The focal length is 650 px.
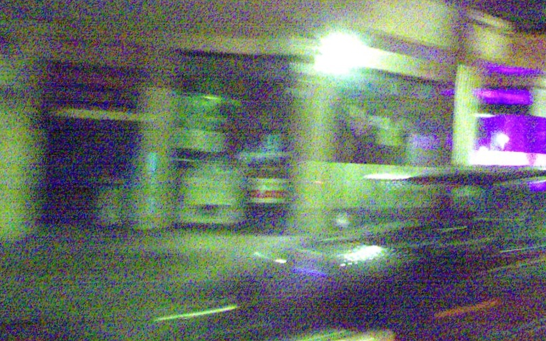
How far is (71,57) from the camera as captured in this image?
10114mm

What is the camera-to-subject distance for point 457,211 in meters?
4.87

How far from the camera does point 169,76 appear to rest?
997 cm

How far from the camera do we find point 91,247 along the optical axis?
808 cm

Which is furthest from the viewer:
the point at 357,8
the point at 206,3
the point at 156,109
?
the point at 156,109

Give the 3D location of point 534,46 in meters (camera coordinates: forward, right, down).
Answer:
(11.40, 4.75, -2.17)

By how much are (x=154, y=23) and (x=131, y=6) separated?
896mm

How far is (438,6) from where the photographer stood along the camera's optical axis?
8.37 metres

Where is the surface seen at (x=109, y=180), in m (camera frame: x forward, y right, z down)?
(16.44, -4.02, 0.22)

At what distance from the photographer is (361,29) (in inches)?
311

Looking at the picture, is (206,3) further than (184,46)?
No

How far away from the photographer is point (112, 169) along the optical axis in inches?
654

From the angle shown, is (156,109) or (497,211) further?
(156,109)

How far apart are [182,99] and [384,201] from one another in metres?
8.54

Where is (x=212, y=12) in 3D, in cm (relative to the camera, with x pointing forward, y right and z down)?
(748, -68, -174)

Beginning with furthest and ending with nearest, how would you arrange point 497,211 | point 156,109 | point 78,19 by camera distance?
1. point 156,109
2. point 78,19
3. point 497,211

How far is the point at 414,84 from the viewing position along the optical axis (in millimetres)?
11422

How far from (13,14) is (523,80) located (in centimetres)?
1028

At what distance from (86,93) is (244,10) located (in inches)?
199

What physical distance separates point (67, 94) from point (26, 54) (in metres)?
2.53

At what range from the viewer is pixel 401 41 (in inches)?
333

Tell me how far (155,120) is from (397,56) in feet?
13.7

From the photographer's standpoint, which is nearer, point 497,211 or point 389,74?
point 497,211
